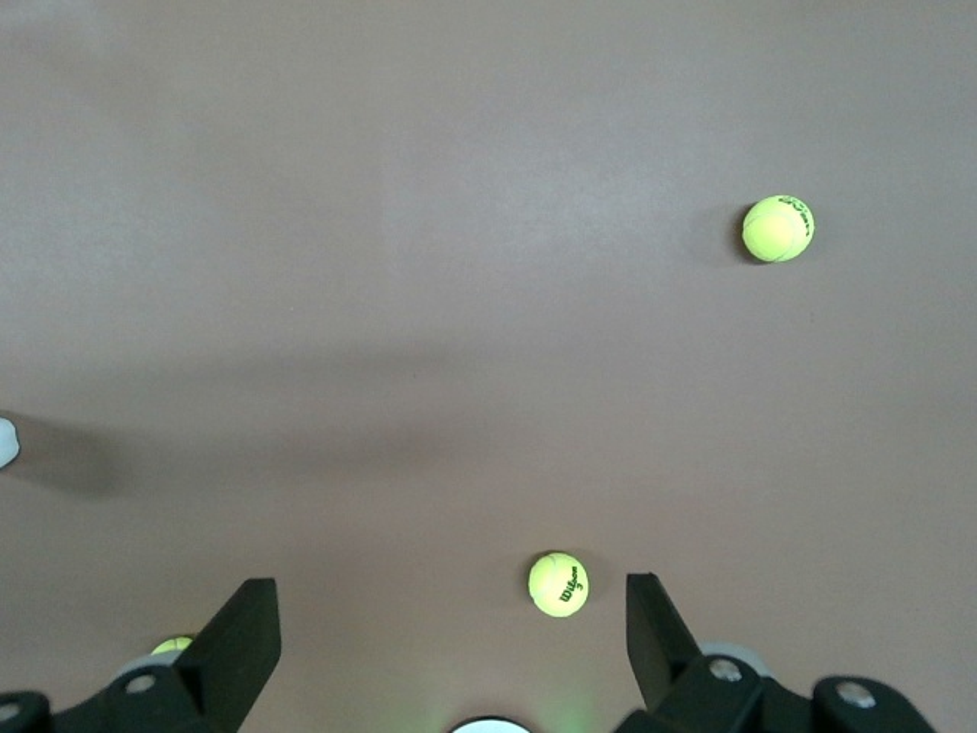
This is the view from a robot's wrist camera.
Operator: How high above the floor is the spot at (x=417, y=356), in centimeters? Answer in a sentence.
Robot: Its height is 0.0 cm.
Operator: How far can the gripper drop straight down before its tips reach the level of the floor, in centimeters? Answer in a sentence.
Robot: The drop is 49.8 cm.
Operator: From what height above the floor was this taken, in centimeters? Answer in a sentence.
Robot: The camera is at 64.8 cm.
